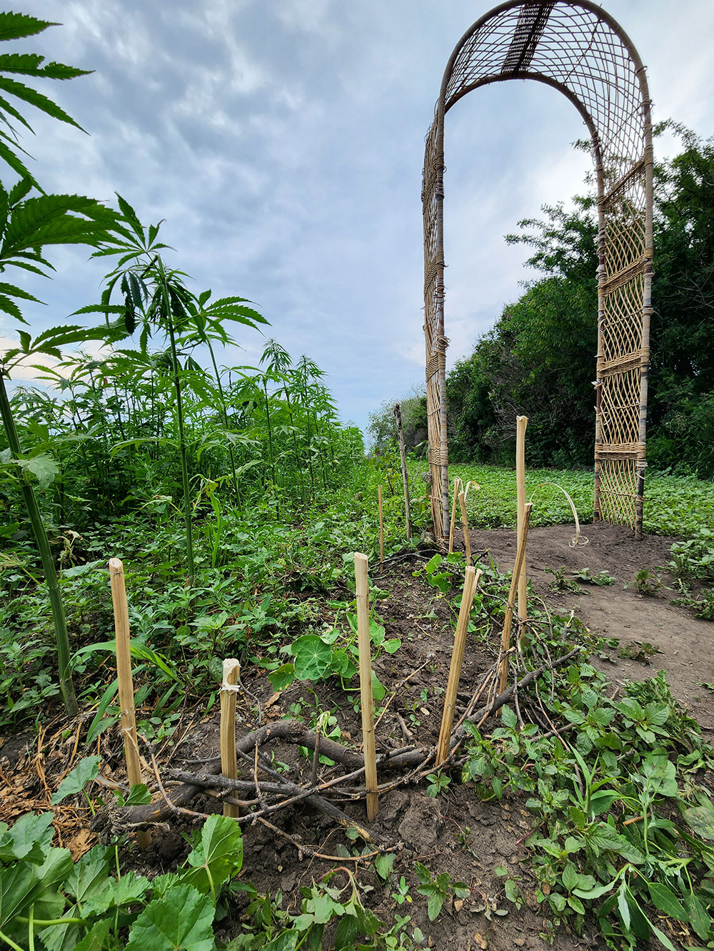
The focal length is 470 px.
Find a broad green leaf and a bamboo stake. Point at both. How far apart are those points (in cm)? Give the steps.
Broad green leaf: at (215, 854), depth ≈ 51.3 cm
Bamboo stake: at (127, 684), depth ≈ 58.2 cm
Difference in the image plane ≈ 20.4 cm
Depth difference = 58.2 − 51.3 = 6.9 cm
Straight-line distance = √(difference in the image plane² + depth difference²) = √(20.4² + 6.9²) = 21.5 cm
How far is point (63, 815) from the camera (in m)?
0.69
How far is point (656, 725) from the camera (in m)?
0.82
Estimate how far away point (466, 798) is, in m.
0.72
